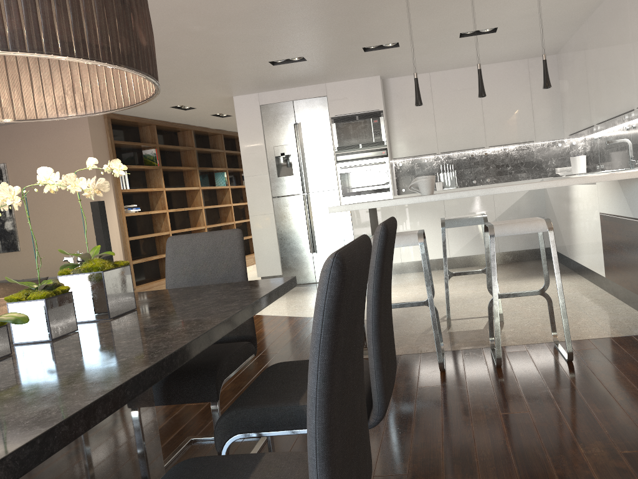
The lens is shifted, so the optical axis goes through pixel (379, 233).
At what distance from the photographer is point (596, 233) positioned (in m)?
4.60

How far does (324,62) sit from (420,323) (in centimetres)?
308

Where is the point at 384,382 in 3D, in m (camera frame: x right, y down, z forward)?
(0.01, 0.42, 1.54)

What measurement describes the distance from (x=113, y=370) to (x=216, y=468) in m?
0.32

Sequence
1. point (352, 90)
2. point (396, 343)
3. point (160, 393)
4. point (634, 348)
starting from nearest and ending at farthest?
1. point (160, 393)
2. point (634, 348)
3. point (396, 343)
4. point (352, 90)

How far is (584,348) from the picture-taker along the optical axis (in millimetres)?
3232

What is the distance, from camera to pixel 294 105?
22.7 feet

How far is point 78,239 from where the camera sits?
701 centimetres

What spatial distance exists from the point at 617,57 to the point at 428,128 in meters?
2.75

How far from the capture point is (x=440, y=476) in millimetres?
1998

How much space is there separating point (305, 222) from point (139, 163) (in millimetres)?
2842

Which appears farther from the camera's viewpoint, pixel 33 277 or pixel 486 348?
pixel 33 277

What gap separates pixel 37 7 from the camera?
1.15 m

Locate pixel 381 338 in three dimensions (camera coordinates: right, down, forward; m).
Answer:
(0.01, 0.29, 1.54)

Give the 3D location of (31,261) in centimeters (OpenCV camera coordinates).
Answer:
(-460, 36, 725)

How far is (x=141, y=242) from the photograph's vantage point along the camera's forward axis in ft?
25.8

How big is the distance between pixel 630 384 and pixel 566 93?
4695 mm

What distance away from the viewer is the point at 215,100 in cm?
711

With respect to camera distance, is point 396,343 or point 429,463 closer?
point 429,463

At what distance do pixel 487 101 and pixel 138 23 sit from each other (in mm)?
5979

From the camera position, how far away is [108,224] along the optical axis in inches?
274

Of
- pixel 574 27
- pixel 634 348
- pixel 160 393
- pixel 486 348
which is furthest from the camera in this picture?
pixel 574 27

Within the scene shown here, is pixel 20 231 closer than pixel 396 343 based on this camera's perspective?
No
